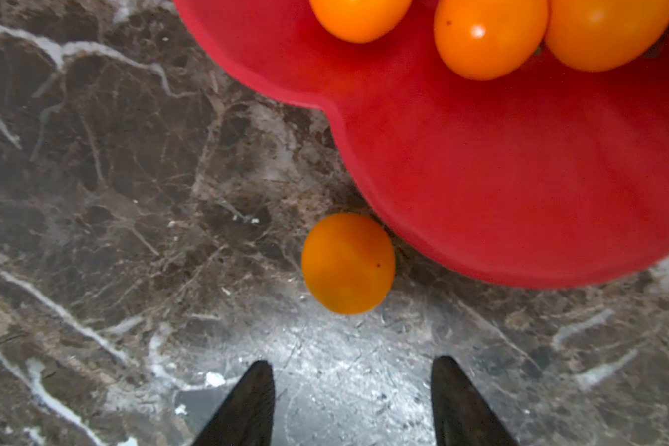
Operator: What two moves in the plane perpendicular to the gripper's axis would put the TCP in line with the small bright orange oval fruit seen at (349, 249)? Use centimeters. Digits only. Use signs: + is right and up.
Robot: [-0.2, 2.3]
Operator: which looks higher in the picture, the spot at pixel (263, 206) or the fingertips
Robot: The spot at pixel (263, 206).
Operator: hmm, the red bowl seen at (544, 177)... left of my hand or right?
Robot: right
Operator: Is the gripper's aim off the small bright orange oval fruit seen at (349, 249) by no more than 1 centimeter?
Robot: No.
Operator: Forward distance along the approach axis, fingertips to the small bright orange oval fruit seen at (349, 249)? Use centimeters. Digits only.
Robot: 2.6
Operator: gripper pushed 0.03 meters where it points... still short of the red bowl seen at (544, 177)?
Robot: No.
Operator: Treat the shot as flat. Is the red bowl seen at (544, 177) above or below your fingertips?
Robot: Above.
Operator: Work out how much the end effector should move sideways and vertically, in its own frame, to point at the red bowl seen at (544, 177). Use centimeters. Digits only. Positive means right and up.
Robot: [4.9, 5.1]
